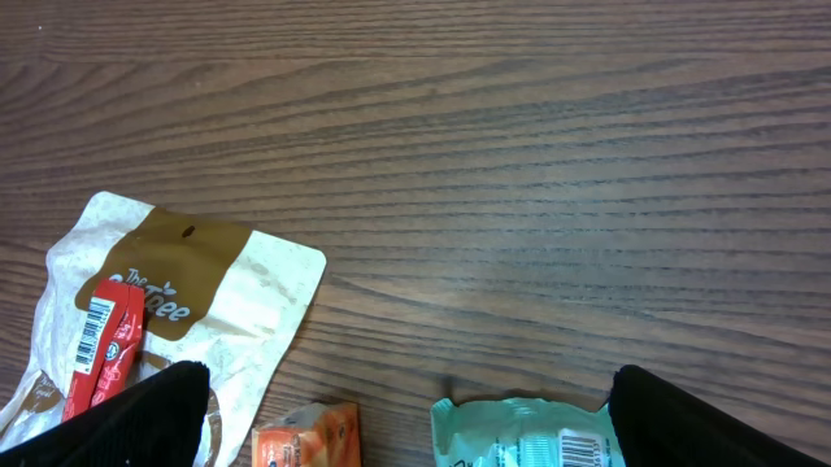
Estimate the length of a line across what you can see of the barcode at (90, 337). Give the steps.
Physical span ≈ 3.2 cm
Edges: (79, 372), (103, 300)
Span in pixels = √((103 − 79)² + (372 − 300)²) = 76 px
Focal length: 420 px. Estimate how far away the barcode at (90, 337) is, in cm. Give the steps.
Depth = focal length × physical span ÷ span in pixels = 420 × 3.2 ÷ 76 = 17.7 cm
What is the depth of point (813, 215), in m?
0.172
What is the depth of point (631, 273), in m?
0.182
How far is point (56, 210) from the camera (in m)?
0.257
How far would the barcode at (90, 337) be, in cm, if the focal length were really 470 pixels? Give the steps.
Depth = focal length × physical span ÷ span in pixels = 470 × 3.2 ÷ 76 = 19.8 cm
